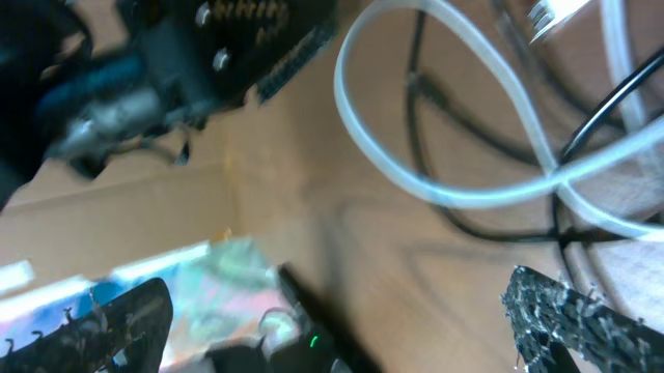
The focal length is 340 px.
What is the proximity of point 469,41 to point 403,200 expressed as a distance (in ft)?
0.391

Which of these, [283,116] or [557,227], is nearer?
[557,227]

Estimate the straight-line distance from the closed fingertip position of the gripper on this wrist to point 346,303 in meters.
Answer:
0.324

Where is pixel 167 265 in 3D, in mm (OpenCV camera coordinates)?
(-433, 217, 899)

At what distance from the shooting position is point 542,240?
0.526 feet

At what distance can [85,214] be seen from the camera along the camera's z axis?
0.785m

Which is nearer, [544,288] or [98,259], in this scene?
[544,288]

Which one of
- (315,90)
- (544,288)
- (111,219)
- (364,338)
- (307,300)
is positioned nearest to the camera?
(544,288)

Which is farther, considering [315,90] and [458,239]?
[315,90]

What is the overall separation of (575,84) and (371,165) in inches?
6.38

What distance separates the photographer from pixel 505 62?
0.155m

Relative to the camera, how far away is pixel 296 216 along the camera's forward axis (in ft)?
1.626

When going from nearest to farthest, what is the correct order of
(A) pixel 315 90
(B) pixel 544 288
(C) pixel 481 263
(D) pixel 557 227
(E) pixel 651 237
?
(B) pixel 544 288
(E) pixel 651 237
(D) pixel 557 227
(C) pixel 481 263
(A) pixel 315 90

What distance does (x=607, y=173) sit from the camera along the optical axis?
129 mm

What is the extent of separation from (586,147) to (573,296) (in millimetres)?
87

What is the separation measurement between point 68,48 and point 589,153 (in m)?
0.275

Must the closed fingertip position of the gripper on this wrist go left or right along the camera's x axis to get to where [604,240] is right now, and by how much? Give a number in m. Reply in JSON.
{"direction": "right", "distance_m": 0.112}

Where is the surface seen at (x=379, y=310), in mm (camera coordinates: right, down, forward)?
(49, 123, 330)

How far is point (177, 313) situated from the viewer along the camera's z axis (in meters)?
0.940

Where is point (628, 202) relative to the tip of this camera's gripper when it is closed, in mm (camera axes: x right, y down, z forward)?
(113, -28, 30)

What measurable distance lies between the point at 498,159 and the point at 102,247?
925mm

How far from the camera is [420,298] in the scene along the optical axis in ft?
0.858

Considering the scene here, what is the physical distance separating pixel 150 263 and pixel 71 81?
2.629 ft

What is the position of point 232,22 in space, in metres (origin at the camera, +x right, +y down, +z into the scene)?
(-0.045, -0.076, 0.156)

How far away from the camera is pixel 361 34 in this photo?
249 millimetres

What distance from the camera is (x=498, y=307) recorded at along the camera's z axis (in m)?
0.194

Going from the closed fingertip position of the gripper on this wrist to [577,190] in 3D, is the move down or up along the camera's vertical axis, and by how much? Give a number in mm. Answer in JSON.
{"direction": "up", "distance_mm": 33}
